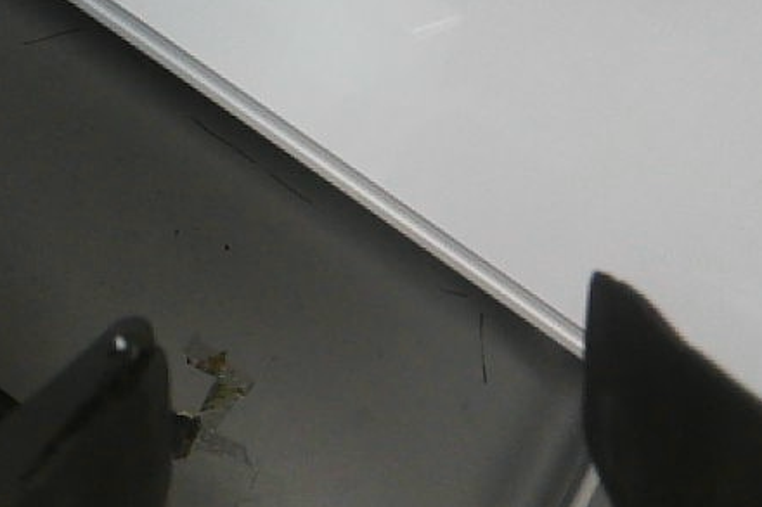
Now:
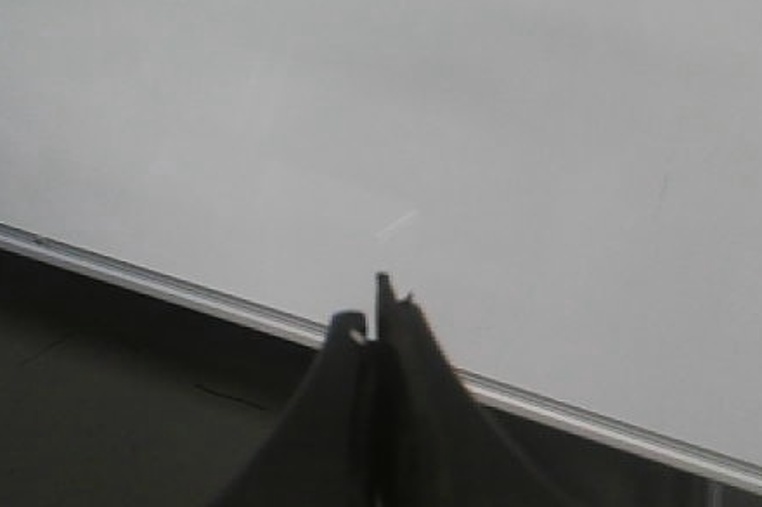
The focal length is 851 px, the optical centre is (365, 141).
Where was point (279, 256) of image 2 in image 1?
[328, 90]
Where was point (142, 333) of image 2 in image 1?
hidden
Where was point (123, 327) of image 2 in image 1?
hidden
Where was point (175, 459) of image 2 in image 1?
[156, 182]
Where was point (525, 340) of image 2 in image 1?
[558, 260]
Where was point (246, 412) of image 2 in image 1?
[234, 160]
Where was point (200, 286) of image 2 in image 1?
[233, 88]
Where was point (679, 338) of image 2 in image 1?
[721, 315]
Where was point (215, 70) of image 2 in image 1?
out of view
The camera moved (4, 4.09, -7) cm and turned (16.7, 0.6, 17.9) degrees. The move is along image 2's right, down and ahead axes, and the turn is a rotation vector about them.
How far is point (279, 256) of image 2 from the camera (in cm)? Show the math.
Match in image 1: (328, 90)
Lens distortion: small
With the camera's turn undone = (328, 90) rotated by (-16.7, -0.6, -17.9) degrees = (343, 353)
Shift in y = 353 − 256 = 97 px
Pixels from centre = 353 − 141 = 212 px
Depth = (focal length × move down − pixels from centre × move ahead) ÷ shift = (851 × 4.09 − 212 × (-7)) ÷ 97 = (3480.59 − (-1484)) ÷ 97 = 4964.59 ÷ 97 = 51.2 cm
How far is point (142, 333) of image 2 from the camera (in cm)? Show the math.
Match in image 1: hidden, so can't triangulate
Depth by eye ≈ 128.2 cm
